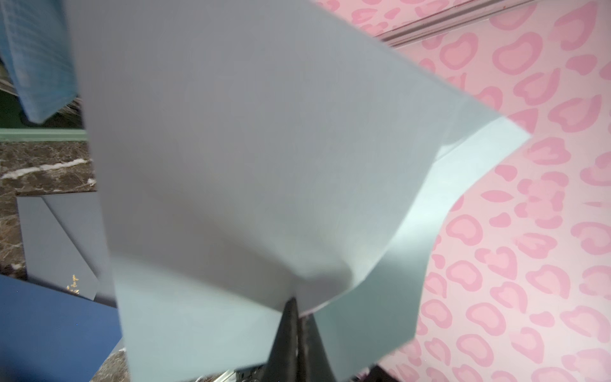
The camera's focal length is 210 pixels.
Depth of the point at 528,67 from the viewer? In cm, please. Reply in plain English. Relative to the camera, the point at 528,67 sits at a depth of 43 cm.
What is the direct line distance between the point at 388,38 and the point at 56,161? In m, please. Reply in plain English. A string stretched from the point at 388,38 to the point at 56,161 would measure 0.71 m.
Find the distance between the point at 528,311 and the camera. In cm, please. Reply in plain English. From the viewpoint of this photo, the point at 528,311 is 46 cm away.
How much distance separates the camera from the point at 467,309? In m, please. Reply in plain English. Measured from the camera, the point at 467,309 is 0.53 m away.
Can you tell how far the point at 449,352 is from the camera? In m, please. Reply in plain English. From the lens, the point at 449,352 is about 0.57 m away.
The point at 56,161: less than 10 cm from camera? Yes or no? No.
